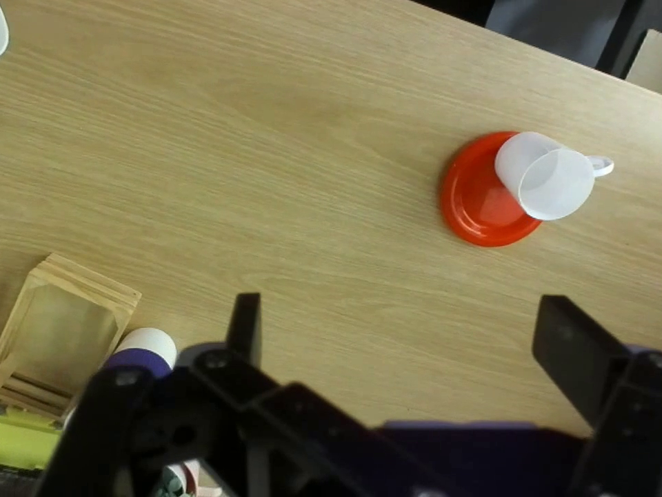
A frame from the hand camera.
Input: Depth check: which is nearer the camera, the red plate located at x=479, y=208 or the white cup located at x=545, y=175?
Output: The white cup.
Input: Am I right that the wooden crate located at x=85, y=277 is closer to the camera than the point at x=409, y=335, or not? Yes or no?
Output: Yes.
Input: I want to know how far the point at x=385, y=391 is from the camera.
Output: 68cm.
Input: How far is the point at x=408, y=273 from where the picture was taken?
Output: 63cm.
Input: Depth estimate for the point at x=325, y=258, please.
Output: 61cm.
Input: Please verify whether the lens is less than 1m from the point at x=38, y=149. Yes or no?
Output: Yes.
